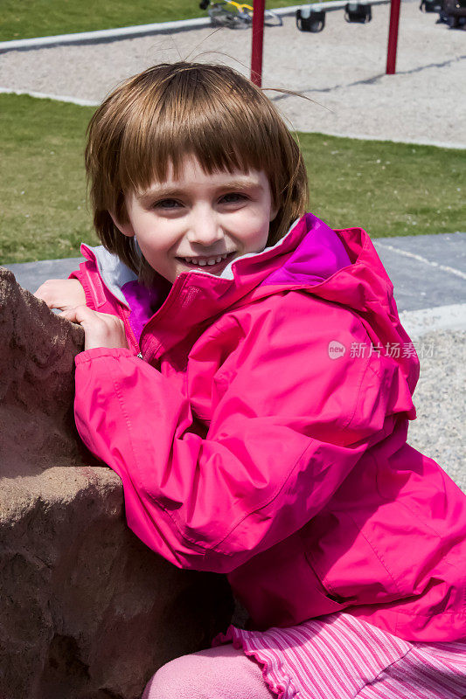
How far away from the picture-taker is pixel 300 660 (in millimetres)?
1959

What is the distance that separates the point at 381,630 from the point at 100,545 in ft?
2.31

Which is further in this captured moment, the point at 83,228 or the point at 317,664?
the point at 83,228

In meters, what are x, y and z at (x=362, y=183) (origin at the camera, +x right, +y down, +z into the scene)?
(1.25, -1.60, 8.02)

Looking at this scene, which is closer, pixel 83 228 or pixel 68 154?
pixel 83 228

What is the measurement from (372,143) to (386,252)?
15.2ft

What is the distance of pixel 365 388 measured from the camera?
6.07 ft

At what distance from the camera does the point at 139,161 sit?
2.01 meters

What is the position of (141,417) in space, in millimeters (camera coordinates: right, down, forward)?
(-199, 147, 1795)

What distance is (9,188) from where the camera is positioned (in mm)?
7242

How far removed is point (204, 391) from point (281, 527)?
0.39 metres

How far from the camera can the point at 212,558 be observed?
1811mm

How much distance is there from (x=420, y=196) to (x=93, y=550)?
6.40m

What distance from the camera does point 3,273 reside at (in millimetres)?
1666

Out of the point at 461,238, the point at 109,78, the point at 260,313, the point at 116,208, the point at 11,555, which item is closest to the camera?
the point at 11,555

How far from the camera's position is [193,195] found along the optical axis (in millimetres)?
2002

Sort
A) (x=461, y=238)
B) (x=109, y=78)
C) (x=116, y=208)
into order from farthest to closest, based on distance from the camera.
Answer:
(x=109, y=78)
(x=461, y=238)
(x=116, y=208)

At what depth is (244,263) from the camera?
1960 millimetres

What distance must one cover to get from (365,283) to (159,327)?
509 mm

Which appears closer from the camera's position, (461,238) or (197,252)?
(197,252)

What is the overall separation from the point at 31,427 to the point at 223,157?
0.77 metres

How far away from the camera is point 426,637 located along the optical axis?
1994mm

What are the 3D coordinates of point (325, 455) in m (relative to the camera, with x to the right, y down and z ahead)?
(0.20, 0.23, 1.78)
